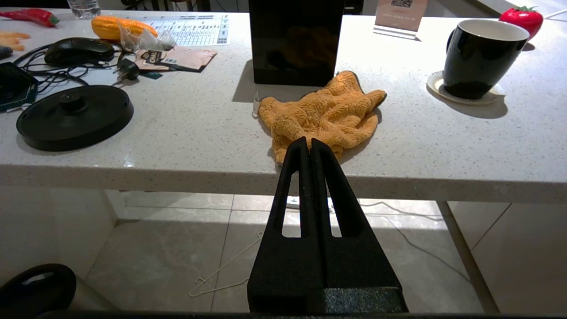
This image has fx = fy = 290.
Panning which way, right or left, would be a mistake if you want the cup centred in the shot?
Left.
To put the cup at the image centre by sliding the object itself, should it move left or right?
Left.
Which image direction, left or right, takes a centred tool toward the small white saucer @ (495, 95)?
Right.
